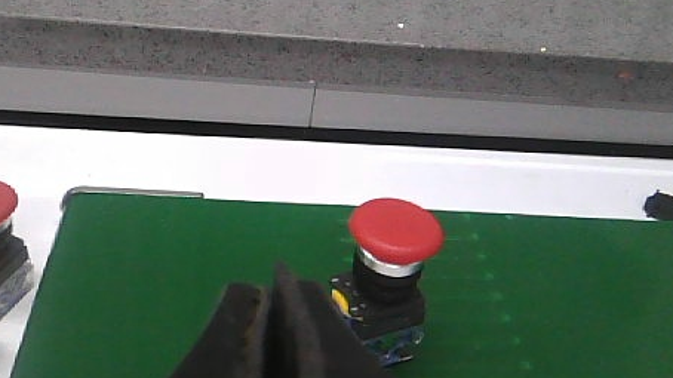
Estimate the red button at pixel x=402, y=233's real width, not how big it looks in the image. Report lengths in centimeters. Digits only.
3.8

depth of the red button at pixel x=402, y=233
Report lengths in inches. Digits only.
12.0

